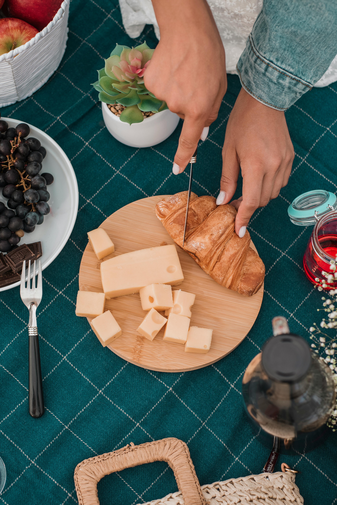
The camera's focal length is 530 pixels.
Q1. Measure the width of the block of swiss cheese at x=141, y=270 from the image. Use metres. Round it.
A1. Approximately 0.04 metres

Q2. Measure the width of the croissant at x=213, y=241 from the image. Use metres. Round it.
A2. Approximately 0.08 metres

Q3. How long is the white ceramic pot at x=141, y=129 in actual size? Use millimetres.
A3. Approximately 88 millimetres

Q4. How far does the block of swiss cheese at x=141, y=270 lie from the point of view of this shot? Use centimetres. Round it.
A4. Approximately 66 centimetres

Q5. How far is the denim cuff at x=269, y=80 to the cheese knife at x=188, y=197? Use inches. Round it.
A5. Approximately 6 inches

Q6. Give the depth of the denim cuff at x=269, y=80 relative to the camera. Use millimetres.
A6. Approximately 597 millimetres

